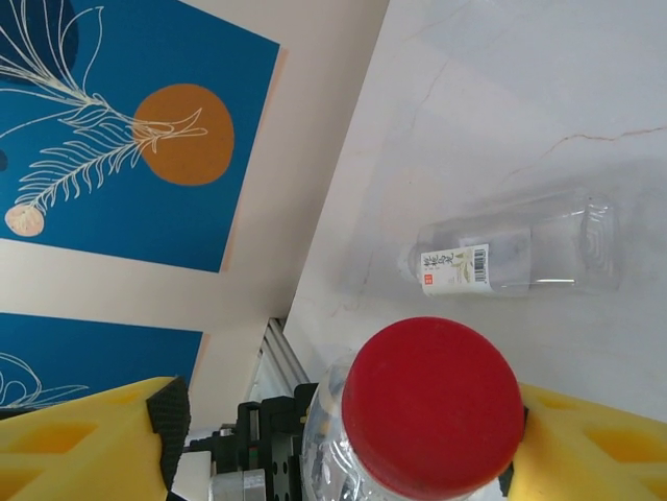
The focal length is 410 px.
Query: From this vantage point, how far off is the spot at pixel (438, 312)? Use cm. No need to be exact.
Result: 42
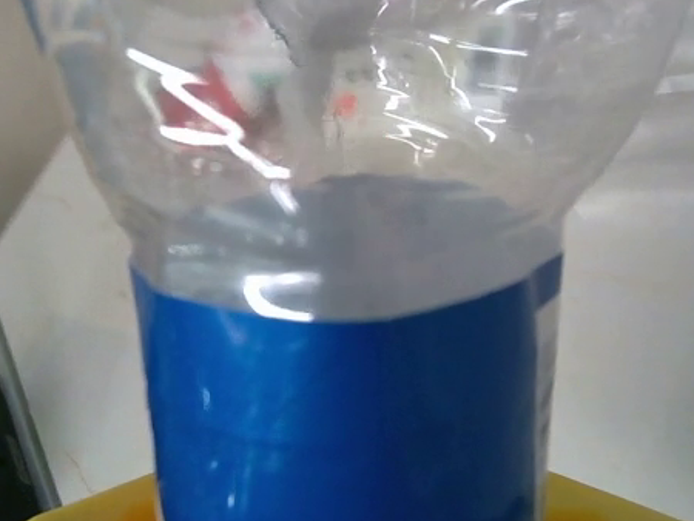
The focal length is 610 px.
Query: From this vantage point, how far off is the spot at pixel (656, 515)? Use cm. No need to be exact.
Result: 7
